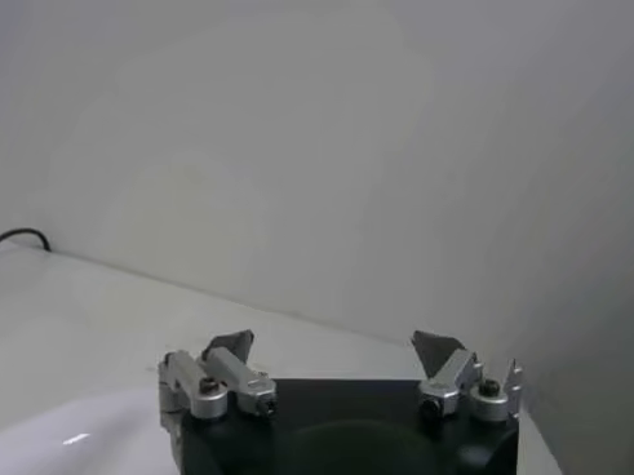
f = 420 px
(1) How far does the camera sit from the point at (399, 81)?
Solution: 47.6 centimeters.
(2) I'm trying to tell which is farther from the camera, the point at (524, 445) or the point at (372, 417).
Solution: I'd go with the point at (524, 445).
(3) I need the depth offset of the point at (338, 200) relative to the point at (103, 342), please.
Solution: Roughly 10.3 centimeters farther from the camera.
